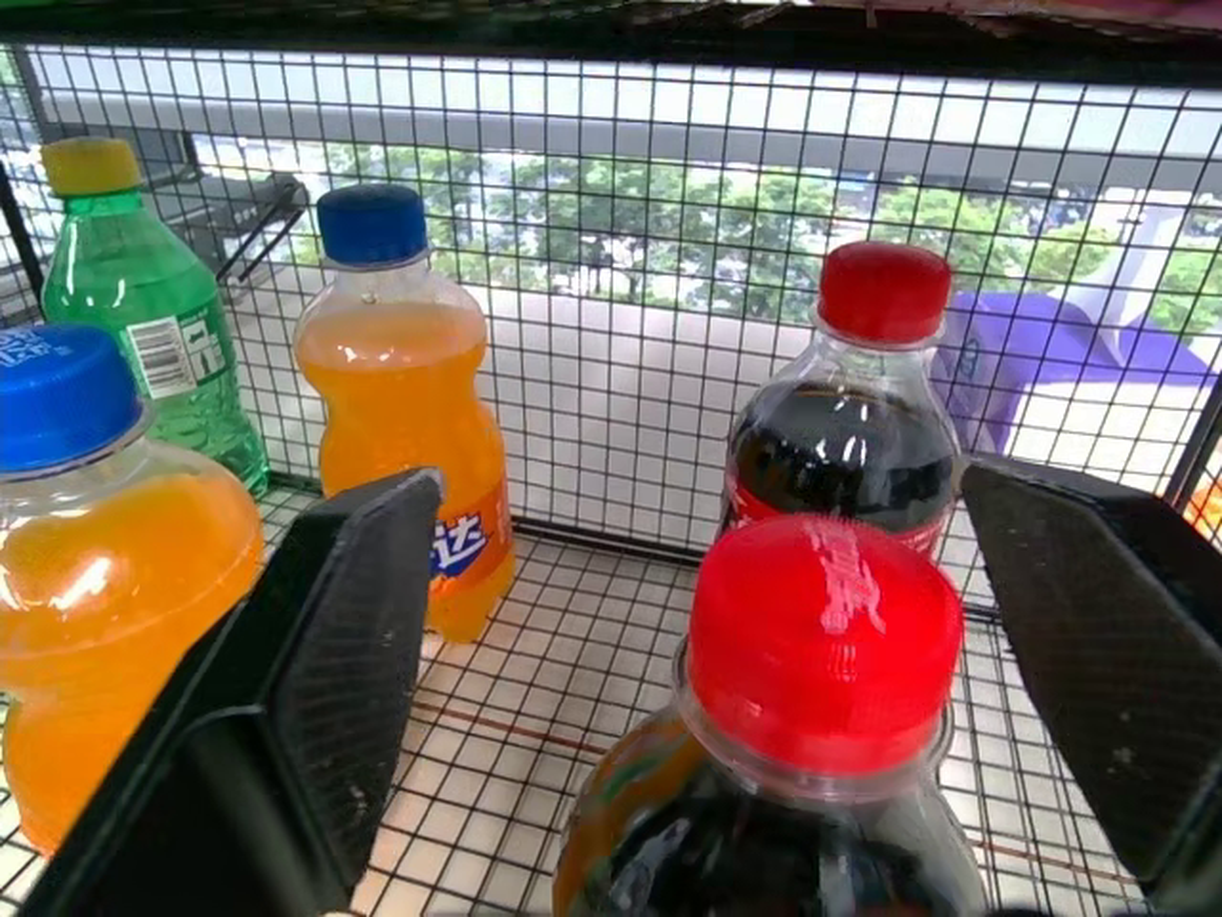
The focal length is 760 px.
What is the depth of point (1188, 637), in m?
0.06
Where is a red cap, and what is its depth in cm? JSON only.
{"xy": [825, 639], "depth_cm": 7.3}
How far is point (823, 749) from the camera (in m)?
0.08
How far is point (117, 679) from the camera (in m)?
0.15
